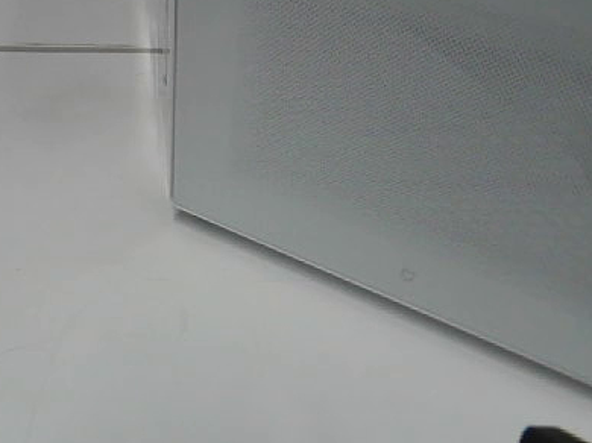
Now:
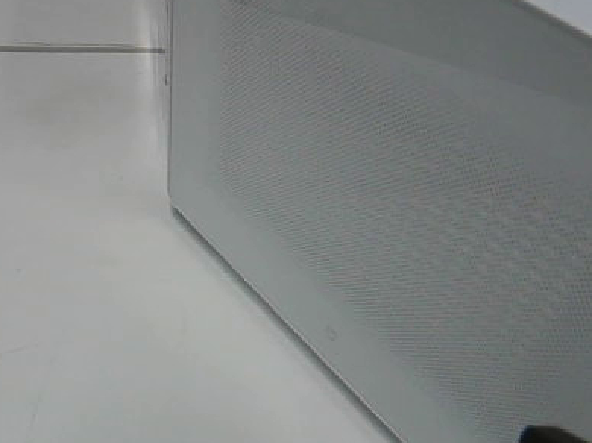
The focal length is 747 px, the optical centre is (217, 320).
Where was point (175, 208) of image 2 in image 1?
[180, 210]
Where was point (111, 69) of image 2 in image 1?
[110, 69]
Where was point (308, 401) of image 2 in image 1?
[308, 400]
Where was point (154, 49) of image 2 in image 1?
[153, 49]
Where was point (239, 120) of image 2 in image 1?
[238, 120]
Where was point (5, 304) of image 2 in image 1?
[5, 303]
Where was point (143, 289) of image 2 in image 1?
[143, 288]
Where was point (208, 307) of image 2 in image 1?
[208, 306]
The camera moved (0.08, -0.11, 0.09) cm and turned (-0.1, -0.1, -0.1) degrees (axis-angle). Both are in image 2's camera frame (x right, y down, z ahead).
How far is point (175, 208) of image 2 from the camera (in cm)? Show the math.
In image 1: (180, 210)
Lens distortion: small
Without the rotation = (180, 210) rotated by (0.1, 0.1, 0.1) degrees = (181, 209)
Parallax in x = 181 − 175 = 6 px, too small to triangulate
Depth by eye ≈ 55.5 cm
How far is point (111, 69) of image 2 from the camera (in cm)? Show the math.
In image 1: (110, 69)
Lens distortion: small
Without the rotation = (110, 69) rotated by (0.1, 0.1, 0.1) degrees = (112, 67)
Parallax in y = 67 − 69 = -2 px, too small to triangulate
Depth by eye ≈ 67.7 cm
